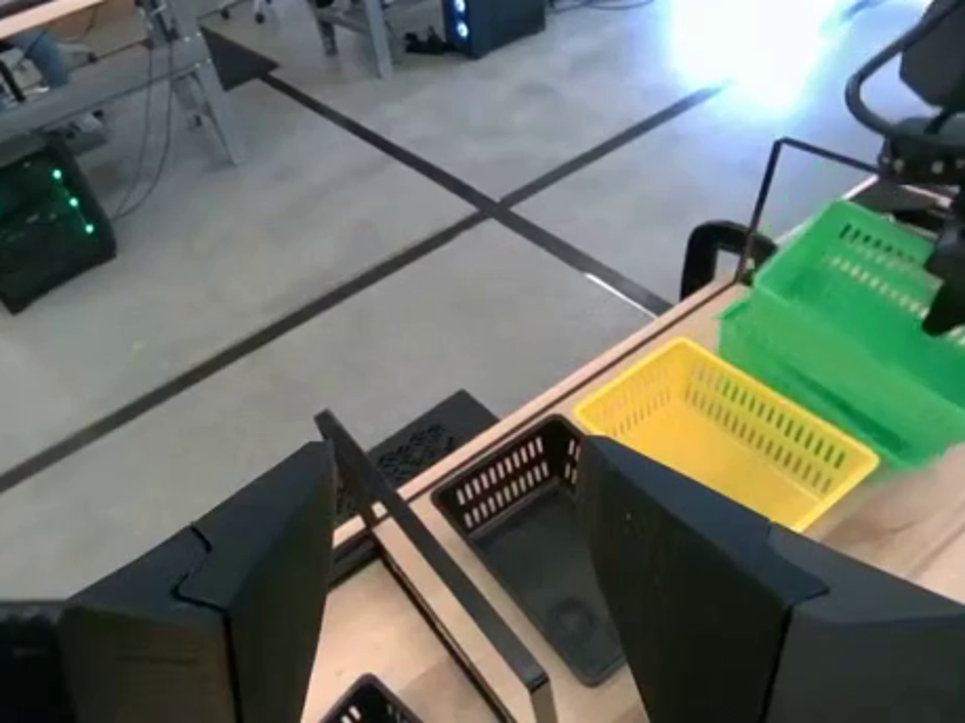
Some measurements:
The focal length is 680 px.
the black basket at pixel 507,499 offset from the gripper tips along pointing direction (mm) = 336
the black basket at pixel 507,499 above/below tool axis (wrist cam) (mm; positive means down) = 217
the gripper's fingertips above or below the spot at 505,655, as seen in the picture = above
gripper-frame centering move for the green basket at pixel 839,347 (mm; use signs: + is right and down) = [273, 89]
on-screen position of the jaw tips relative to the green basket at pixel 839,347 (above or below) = below
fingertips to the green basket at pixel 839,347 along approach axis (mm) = 308
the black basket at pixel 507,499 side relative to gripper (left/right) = right
